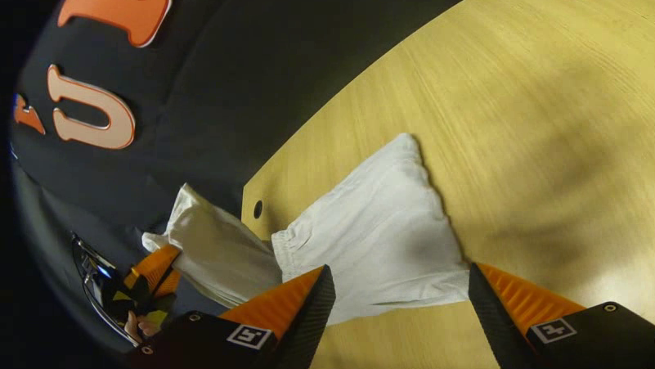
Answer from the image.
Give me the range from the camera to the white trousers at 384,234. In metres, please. 0.280 metres, roughly.
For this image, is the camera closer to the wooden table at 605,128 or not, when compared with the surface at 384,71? Yes
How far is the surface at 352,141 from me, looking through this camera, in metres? Approximately 0.462 metres.
